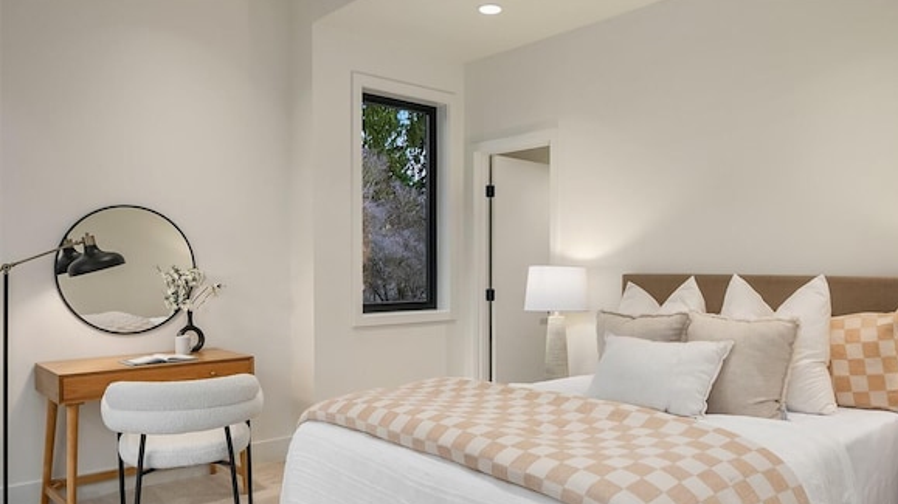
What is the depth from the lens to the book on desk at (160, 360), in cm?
361.7
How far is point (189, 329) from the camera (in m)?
3.945
